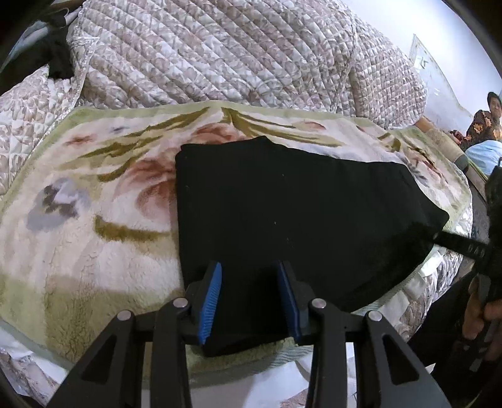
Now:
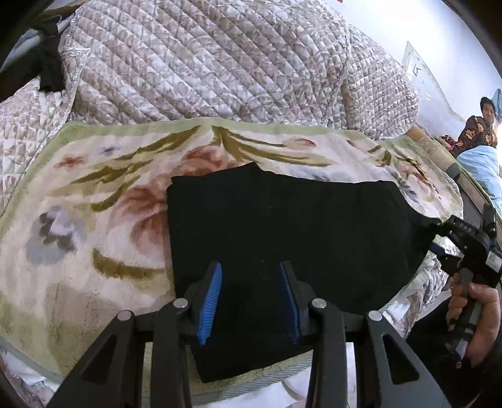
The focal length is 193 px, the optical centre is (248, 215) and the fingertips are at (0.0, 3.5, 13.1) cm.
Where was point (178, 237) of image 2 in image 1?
[186, 211]
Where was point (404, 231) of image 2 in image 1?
[416, 215]
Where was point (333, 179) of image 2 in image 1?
[344, 157]
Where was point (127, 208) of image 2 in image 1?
[134, 178]
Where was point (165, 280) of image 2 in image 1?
[169, 243]
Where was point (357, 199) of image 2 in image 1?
[369, 178]
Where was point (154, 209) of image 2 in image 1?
[162, 177]
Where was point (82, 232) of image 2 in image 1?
[86, 200]
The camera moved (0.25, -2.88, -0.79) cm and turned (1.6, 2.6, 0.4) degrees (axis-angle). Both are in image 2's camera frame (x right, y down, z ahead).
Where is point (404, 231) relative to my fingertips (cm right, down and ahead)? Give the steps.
In image 1: (416, 215)
Lens distortion: too large to triangulate
Estimated depth ≈ 23.0 cm
Right of the camera ≈ 24.6 cm
Down from the camera ≈ 2.5 cm
Offset = (right, down, depth) − fingertips = (24.6, 2.5, 23.0) − (0.0, 3.5, 13.1) = (24.6, -1.0, 9.9) cm
If I closed now, would that point be between the fingertips? no
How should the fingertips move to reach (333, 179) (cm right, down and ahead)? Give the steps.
In image 1: (344, 157)
Lens distortion: too large to triangulate
Estimated depth ≈ 32.4 cm
Right of the camera ≈ 15.5 cm
Down from the camera ≈ -6.6 cm
Offset = (right, down, depth) − fingertips = (15.5, -6.6, 32.4) − (0.0, 3.5, 13.1) = (15.5, -10.1, 19.3) cm
If I closed now, would that point be between the fingertips? no
